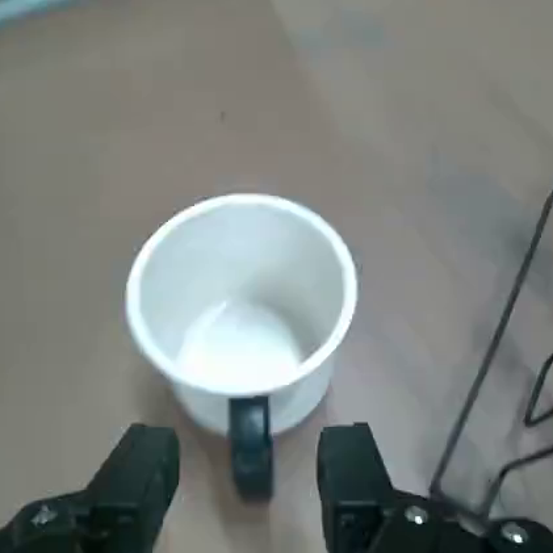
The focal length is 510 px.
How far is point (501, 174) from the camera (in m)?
0.356
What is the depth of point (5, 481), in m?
0.252
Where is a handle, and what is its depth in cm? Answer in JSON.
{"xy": [250, 436], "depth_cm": 18.9}
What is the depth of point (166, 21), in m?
0.452
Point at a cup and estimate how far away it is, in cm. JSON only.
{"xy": [242, 287], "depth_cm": 28.5}
